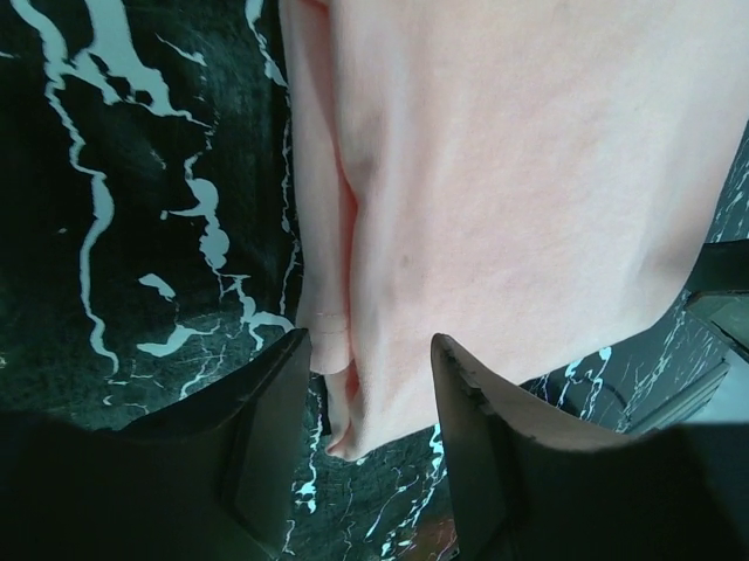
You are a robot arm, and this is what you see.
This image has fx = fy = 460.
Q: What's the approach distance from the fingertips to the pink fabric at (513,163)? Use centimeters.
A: 6.1 centimeters
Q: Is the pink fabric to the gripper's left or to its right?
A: right
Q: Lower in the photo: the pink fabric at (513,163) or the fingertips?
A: the fingertips
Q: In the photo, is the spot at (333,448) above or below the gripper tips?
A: below
